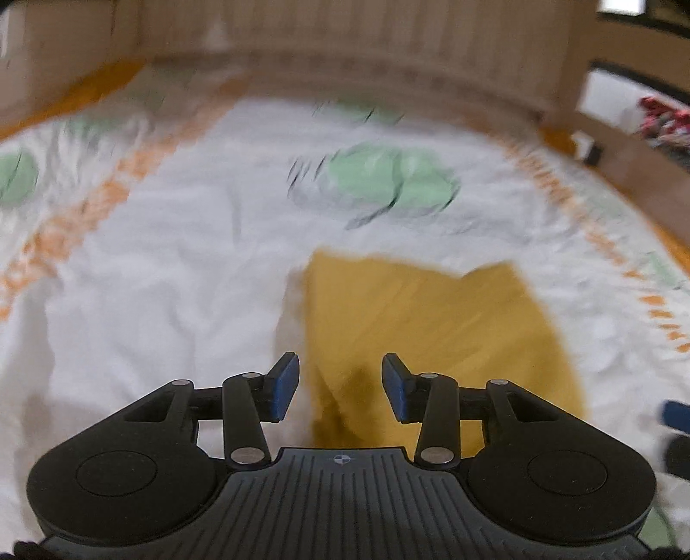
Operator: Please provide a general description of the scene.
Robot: A mustard-yellow piece of fabric lies on a white bedspread printed with green and orange patterns. A black two-fingered gripper with blue parts is in the foreground. A light-coloured panelled surface stands in the background.
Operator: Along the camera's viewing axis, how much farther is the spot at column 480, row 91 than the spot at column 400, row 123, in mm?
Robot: 274mm
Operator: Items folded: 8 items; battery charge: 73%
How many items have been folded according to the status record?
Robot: According to the status record, 8 items have been folded.
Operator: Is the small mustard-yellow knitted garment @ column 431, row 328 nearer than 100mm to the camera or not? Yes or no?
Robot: No
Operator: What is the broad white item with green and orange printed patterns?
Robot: It appears to be a printed fabric cover, such as a bedspread.
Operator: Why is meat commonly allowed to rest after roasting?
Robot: Resting allows the juices to redistribute, so that less liquid is lost when the meat is carved.
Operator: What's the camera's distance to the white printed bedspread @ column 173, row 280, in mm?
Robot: 247mm
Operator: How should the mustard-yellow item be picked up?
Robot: Pinch a fold gently and lift slowly.
